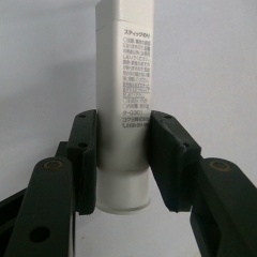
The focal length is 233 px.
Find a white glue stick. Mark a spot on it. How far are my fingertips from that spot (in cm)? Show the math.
Where the fingertips would meet: at (127, 132), depth ≈ 11.2 cm
White glue stick: at (124, 101), depth ≈ 9.3 cm
Forward = object depth − fingertip depth = 9.3 − 11.2 = -1.9 cm
Right of the fingertips ≈ -0.3 cm
Down from the fingertips ≈ -1.3 cm
Total distance = √(forward² + right² + down²) = √((-1.9)² + (-0.3)² + (-1.3)²) = 2.3 cm
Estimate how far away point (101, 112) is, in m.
0.097
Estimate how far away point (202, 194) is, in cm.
7.0
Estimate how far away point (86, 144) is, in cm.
7.8
